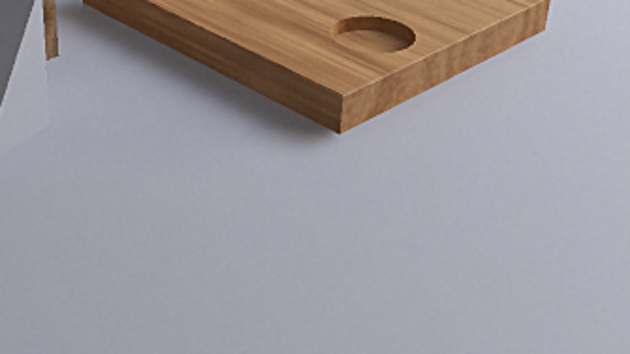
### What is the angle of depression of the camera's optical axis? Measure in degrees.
33

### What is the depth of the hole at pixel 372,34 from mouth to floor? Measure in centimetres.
0.7

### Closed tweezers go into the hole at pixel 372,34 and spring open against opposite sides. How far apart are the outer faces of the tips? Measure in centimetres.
3.5

